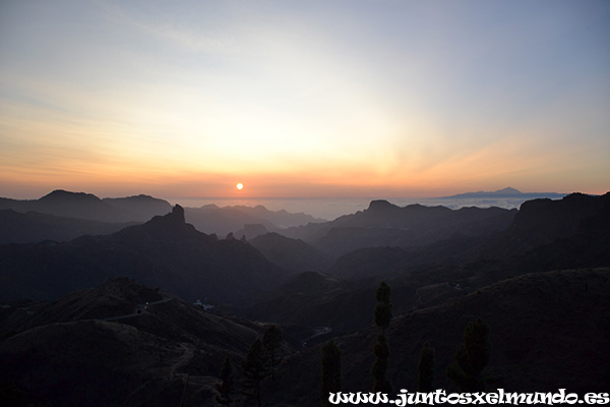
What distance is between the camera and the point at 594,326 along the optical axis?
43.6 m

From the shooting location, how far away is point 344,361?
52.4 m

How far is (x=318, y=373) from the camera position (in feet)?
166

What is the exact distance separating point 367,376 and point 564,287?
39.4 m

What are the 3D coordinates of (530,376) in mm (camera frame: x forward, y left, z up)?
(36562, -26743, -20585)

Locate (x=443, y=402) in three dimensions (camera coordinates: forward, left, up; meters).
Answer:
(34.88, -15.72, -22.51)

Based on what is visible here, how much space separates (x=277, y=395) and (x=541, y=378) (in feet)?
116

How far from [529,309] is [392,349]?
23.1m

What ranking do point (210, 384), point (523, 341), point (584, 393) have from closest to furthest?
point (584, 393) < point (523, 341) < point (210, 384)

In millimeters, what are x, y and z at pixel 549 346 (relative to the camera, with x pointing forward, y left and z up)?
(41062, -32611, -19051)

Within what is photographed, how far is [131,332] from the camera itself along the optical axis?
6562cm

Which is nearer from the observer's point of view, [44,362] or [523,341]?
[523,341]

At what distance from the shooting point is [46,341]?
57.2 metres

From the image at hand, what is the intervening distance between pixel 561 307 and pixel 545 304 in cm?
208

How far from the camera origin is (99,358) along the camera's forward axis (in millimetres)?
55469

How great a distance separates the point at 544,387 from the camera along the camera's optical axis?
34375 millimetres

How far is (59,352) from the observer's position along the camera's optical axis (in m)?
55.4

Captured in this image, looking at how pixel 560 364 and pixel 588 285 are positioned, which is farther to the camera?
pixel 588 285

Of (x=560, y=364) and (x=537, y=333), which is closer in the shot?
(x=560, y=364)

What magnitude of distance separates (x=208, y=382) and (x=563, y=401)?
48966mm

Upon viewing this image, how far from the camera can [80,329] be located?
61.3 m

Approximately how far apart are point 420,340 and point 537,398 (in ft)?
63.6

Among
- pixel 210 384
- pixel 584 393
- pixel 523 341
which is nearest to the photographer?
pixel 584 393
